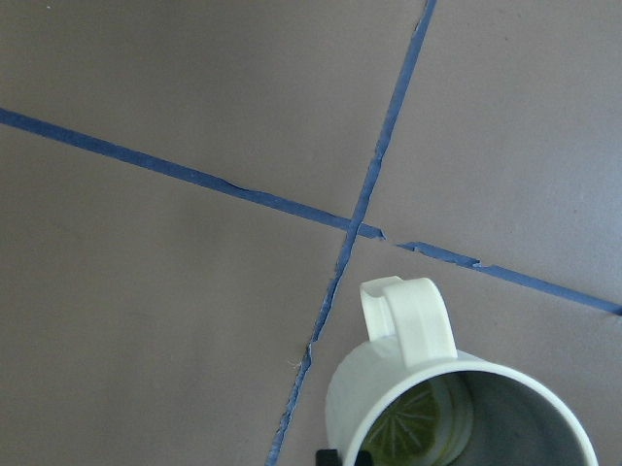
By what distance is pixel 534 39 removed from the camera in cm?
37.7

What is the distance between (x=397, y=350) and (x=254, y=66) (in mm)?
243

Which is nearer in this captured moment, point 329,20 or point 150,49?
point 150,49

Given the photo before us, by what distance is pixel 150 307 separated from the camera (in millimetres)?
348

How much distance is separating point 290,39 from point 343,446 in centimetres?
28.2

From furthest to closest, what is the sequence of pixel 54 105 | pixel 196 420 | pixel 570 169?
pixel 570 169 > pixel 196 420 > pixel 54 105

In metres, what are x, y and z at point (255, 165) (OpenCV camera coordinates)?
(-0.043, -0.054, 0.346)

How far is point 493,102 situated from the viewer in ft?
1.247

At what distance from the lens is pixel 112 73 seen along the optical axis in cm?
31.3

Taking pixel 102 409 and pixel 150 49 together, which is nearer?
pixel 150 49

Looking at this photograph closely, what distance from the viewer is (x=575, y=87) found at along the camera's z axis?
394 millimetres

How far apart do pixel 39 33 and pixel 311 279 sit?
0.852ft

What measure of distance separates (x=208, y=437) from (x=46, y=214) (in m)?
0.219

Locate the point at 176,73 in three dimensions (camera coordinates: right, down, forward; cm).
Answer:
(-9.6, -11.6, 32.2)

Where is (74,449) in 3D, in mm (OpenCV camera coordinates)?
(-187, 169, 355)

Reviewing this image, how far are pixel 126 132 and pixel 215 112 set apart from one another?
64mm

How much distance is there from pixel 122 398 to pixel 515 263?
356 millimetres

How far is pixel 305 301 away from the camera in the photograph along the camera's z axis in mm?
376

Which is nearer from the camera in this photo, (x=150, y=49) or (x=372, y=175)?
(x=150, y=49)

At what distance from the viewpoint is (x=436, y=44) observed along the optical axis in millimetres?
360

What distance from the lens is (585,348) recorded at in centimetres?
45.1

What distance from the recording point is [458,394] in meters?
0.221

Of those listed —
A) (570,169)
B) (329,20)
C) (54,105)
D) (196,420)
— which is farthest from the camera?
(570,169)
